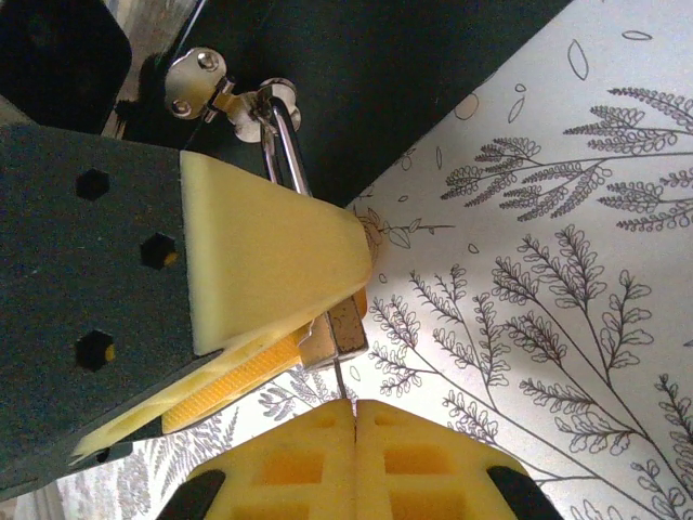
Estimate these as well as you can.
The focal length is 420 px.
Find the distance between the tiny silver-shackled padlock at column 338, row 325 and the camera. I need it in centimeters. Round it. Its depth is about 10 cm.
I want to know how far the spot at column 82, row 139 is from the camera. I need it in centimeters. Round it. I'd say 7 cm.
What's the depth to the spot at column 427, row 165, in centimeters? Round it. I'd estimate 15 cm.
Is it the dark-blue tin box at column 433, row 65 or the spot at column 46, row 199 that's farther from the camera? The more distant is the dark-blue tin box at column 433, row 65.
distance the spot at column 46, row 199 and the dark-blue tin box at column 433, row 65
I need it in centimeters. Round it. Around 11 cm.
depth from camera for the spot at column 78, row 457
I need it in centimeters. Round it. Around 8 cm.
